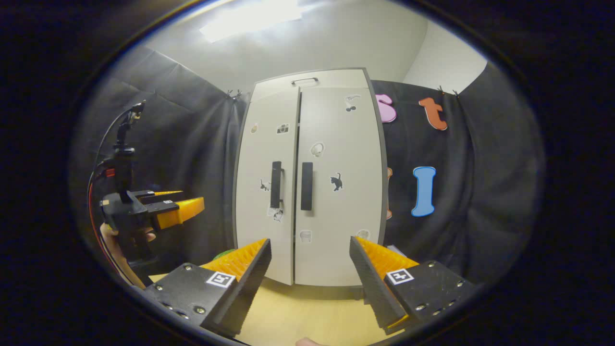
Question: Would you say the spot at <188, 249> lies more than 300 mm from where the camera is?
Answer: Yes

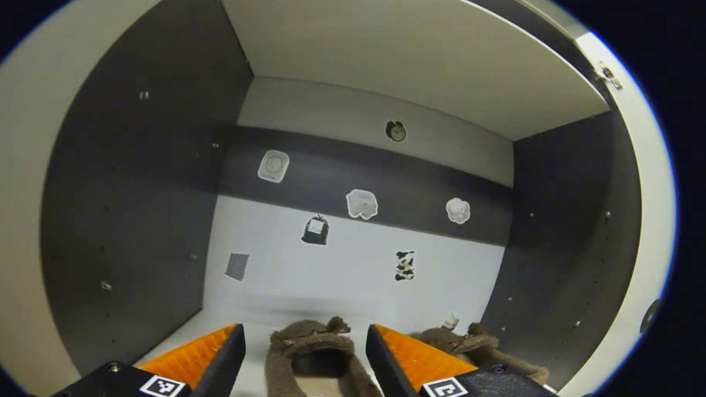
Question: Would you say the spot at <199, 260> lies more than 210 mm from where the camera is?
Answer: Yes

